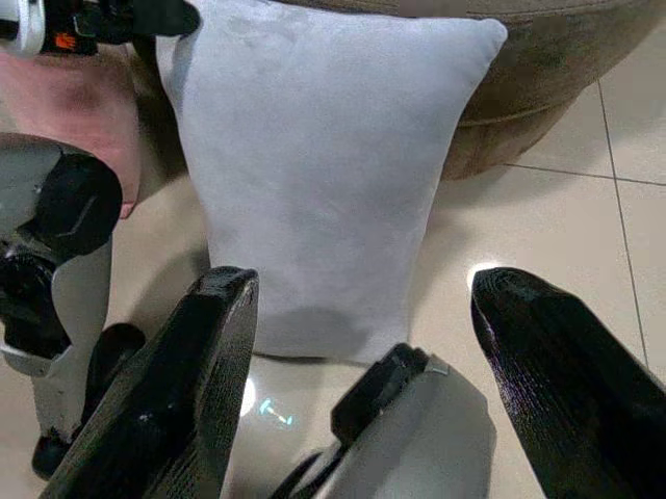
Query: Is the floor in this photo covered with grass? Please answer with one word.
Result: No
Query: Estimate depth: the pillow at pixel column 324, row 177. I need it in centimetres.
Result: Approximately 34.0 cm.
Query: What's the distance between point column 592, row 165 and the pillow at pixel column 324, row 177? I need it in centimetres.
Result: Close to 58.7 cm.
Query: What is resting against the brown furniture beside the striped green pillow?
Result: There is no striped green pillow; the pillow-like items in view are plain pale grey and pink.
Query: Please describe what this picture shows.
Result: The picture shows black and grey robotic parts around a pale grey pillow, with a pink cushion and a piece of brown upholstered furniture nearby on a glossy tiled floor.
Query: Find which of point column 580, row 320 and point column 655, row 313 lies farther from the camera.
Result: Point column 655, row 313 is the more distant one.
